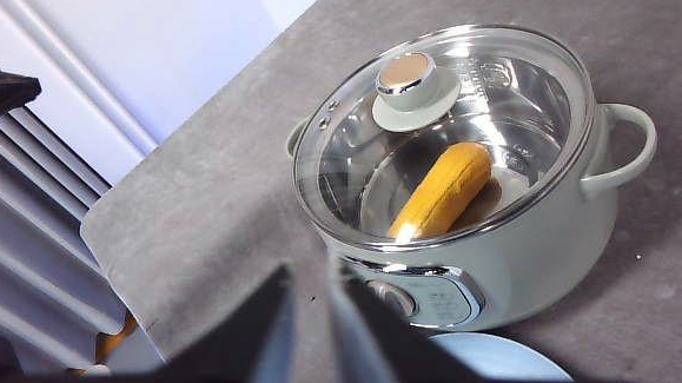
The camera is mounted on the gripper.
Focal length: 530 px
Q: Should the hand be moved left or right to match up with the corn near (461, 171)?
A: right
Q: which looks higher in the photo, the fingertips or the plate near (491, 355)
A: The fingertips
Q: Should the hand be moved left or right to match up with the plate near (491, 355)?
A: right
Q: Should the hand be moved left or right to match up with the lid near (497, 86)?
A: right
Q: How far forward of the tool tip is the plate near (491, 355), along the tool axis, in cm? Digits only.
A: 21.2
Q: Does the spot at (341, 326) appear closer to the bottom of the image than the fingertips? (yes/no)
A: Yes
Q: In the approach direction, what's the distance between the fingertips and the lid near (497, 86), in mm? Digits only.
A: 355
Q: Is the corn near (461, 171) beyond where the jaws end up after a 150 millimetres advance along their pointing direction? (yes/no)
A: Yes
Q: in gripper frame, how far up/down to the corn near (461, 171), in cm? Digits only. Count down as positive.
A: 8.7
